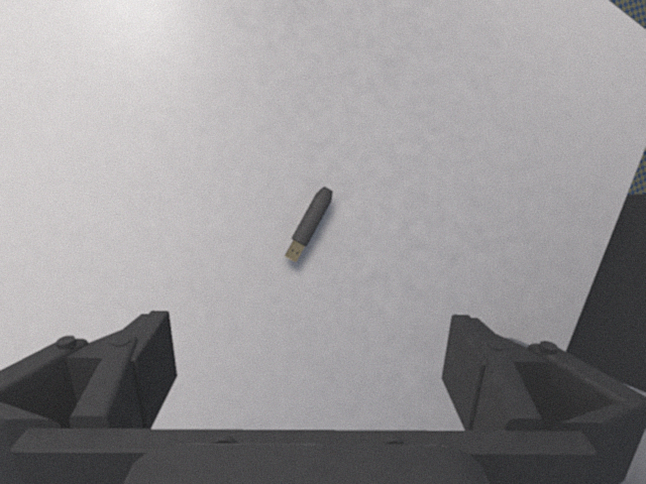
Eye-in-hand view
lateral offset of the spot at pixel [373, 353] from the gripper fingers (millimetres)? Roughly is fine. The lateral offset of the spot at pixel [373, 353] from the gripper fingertips is 42 mm to the right.
lateral offset of the spot at pixel [628, 90] from the gripper fingers (millimetres)? Roughly is fine. The lateral offset of the spot at pixel [628, 90] from the gripper fingertips is 258 mm to the right.
lateral offset of the spot at pixel [350, 11] from the gripper fingers (millimetres)? Roughly is fine. The lateral offset of the spot at pixel [350, 11] from the gripper fingertips is 26 mm to the right.
Still short of the plug after the jaws advance 220 mm straight ahead? True or false? false
what's the in-plane offset to the plug from the tool tip's line
(in millimetres) Roughly is fine. To center the plug on the tool axis, the gripper moves 2 mm to the left and 5 mm up.
Question for the scene: gripper goes 76 mm ahead in its facing direction — is the spot at pixel [350, 11] still beyond it? True or false? true
My camera shows the spot at pixel [628, 90]; should I move up or down in this frame to point straight at it? To face the spot at pixel [628, 90] head-on, the arm should shift in its camera frame up.
If we only count the gripper's forward direction, how far is the spot at pixel [628, 90] from the fingertips (millimetres)? Roughly is fine. Only counting the approach direction, the spot at pixel [628, 90] is forward of the fingertip plane by 224 mm.
